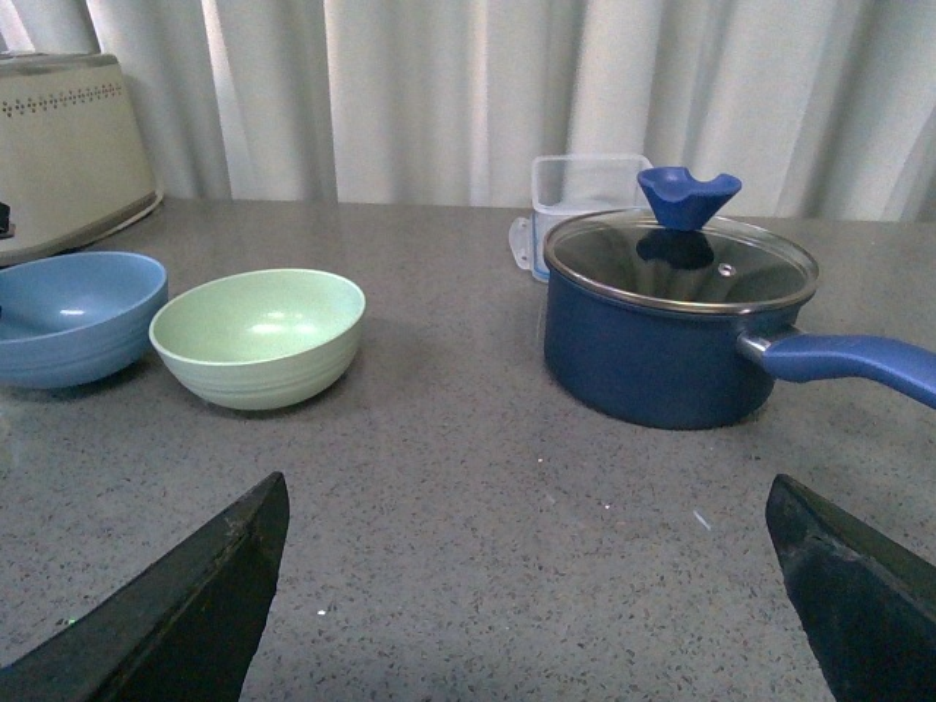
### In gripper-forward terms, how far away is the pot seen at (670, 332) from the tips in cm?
21.6cm

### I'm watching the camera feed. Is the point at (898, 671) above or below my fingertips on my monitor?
below

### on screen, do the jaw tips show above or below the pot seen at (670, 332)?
below

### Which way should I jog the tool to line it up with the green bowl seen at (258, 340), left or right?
left

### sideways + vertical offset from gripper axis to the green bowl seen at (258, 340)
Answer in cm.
16.8cm to the left and 13.9cm down

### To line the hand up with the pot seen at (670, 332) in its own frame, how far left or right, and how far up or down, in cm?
10.5cm to the right and 8.2cm down

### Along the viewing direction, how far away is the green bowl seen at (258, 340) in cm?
44.0cm

